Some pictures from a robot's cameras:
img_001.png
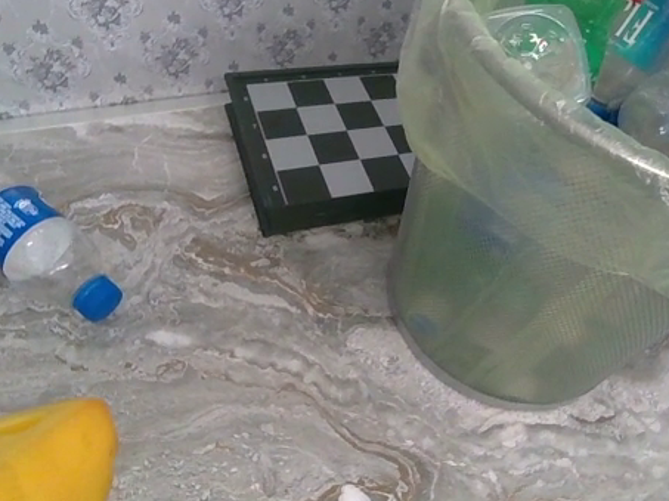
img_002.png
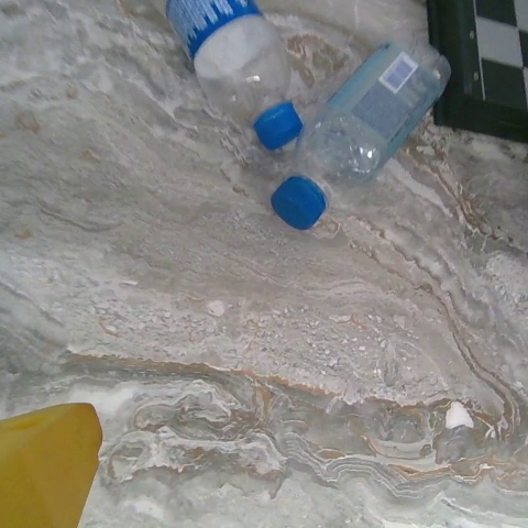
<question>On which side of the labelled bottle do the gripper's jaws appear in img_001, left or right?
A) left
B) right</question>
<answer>B</answer>
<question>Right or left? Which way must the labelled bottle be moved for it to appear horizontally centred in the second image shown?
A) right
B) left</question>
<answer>B</answer>
